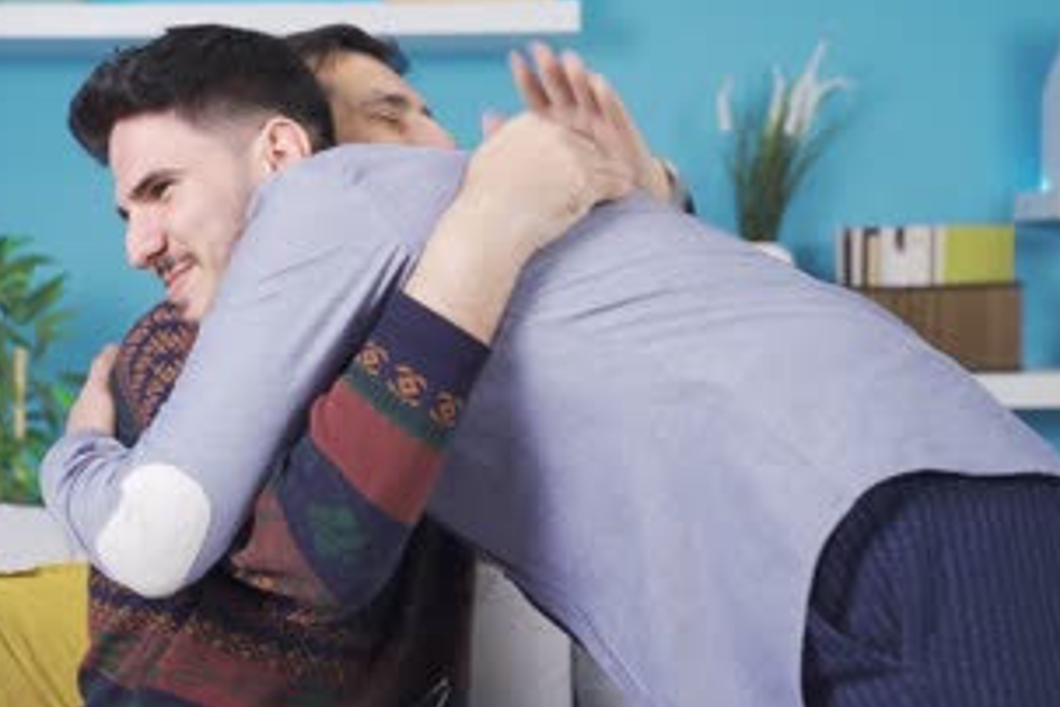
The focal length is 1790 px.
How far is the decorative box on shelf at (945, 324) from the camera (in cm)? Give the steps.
Edges: (861, 291), (1021, 284)
Real span ≈ 28.7 cm
Apparent span = √((1021 - 861)² + (291 - 284)²) = 160 px
Distance from the camera = focal length × real span / apparent span = 1790 × 28.7 / 160 = 321.1 cm
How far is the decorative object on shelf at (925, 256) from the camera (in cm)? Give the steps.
Edges: (835, 257), (1015, 252)
Real span ≈ 32.6 cm
Apparent span = √((1015 - 835)² + (257 - 252)²) = 180 px
Distance from the camera = focal length × real span / apparent span = 1790 × 32.6 / 180 = 324.2 cm
